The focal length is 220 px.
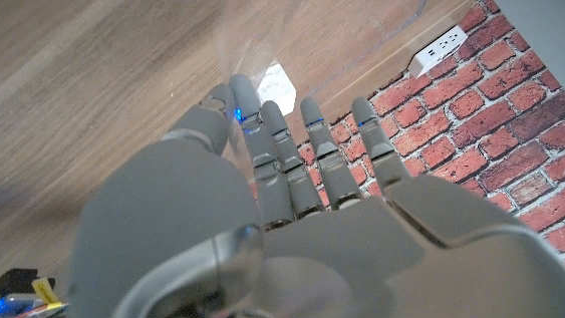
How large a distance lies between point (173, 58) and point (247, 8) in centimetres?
9.5

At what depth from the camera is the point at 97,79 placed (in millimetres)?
222

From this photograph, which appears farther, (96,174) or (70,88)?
(96,174)

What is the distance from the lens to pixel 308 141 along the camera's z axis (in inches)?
30.07

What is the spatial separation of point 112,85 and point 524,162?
0.949 meters

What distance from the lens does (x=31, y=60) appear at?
0.599ft

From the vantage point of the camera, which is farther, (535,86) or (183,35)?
(535,86)

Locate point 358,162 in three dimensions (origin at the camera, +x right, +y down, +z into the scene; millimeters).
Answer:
(248, 9, 718)

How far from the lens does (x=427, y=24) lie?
52.3 cm

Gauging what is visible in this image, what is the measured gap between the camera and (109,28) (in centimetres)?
19.3

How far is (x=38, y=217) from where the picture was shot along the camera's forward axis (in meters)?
0.345

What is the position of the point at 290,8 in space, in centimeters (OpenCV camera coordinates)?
(1.0, -16.9, 27.6)

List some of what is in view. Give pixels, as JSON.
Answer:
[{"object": "cube", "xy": [275, 84]}, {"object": "clear cellophane", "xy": [313, 30]}]

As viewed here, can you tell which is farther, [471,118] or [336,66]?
[471,118]

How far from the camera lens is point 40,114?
221 mm

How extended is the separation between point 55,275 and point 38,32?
64.5 cm

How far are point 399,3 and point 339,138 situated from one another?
0.397 meters

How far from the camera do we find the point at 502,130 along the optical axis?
64.0cm
